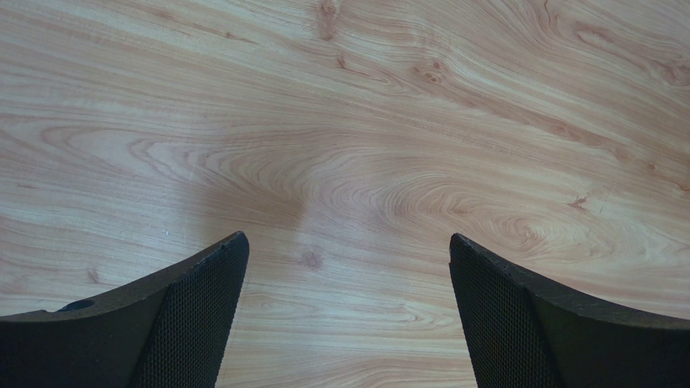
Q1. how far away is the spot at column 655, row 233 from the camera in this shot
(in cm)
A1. ~37.1 centimetres

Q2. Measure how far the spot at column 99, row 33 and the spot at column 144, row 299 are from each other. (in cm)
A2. ~19.5 centimetres

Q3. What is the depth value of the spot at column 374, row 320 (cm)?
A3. ~26.7 centimetres

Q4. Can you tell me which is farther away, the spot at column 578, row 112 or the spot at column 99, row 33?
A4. The spot at column 578, row 112

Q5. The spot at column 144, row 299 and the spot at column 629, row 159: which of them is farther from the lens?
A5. The spot at column 629, row 159

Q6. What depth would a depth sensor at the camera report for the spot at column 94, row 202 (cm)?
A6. ~20.3 centimetres

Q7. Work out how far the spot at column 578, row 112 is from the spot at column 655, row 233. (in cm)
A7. ~17.0 centimetres

